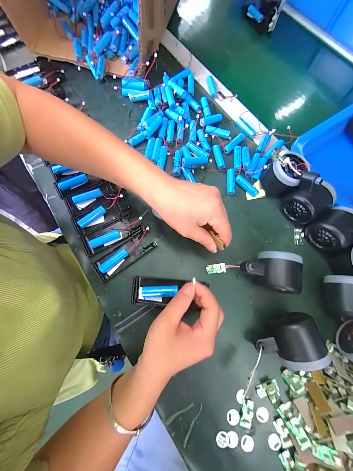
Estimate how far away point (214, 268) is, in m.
0.285
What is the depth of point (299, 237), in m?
0.301
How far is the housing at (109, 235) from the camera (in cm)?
29.5
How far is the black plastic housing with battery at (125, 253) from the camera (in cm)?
28.7
